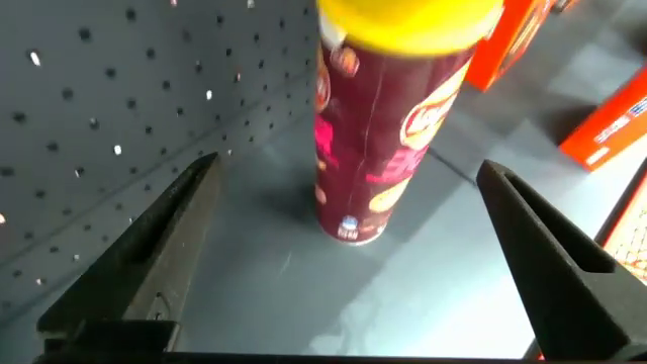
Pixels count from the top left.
Q1. how far away is the spot at pixel 601,46 from the spot at pixel 131,194
Use cm. Tell me briefly.
A1. That's roughly 56 centimeters.

Q2. I want to know how far the spot at pixel 131,194 is from the camera. Use cm. Tell me briefly.
A2. It's 22 centimeters away.

Q3. Need depth of the spot at pixel 37,68 from the camera. Use cm. Tell me briefly.
A3. 14 centimeters, roughly.

Q4. I want to know how far the spot at pixel 605,289 is from the camera. Use cm. Tell me briefly.
A4. Looks like 7 centimeters.

Q5. Camera distance of the spot at pixel 121,153 (cm)? Tell me briefly.
A5. The spot at pixel 121,153 sits about 19 centimeters away.

Q6. What's the straight distance from the spot at pixel 37,68 over to the spot at pixel 559,66 (cm)? Tell me briefly.
A6. Around 49 centimeters, point to point.

Q7. Who's farther from the camera here, the spot at pixel 559,66 or the spot at pixel 635,190? Tell me briefly.
A7. The more distant is the spot at pixel 559,66.

Q8. Let me know the depth of the spot at pixel 601,46. Use cm. Tell me briefly.
A8. Somewhere near 43 centimeters.

